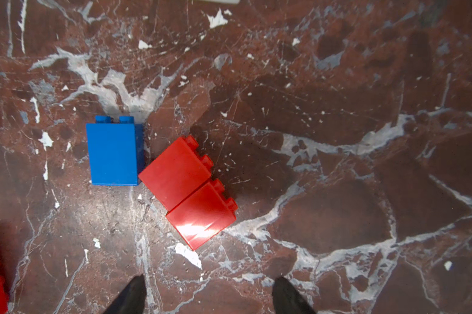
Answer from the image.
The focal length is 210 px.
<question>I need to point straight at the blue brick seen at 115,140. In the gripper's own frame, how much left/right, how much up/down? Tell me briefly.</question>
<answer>Shift 6.0 cm to the left and 4.4 cm up.</answer>
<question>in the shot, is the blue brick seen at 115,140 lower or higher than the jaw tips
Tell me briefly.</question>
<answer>In the shot, the blue brick seen at 115,140 appears higher than the jaw tips.</answer>
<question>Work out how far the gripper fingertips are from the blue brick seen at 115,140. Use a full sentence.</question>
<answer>Distance from the claw tips to the blue brick seen at 115,140 is estimated at 9.7 cm.</answer>
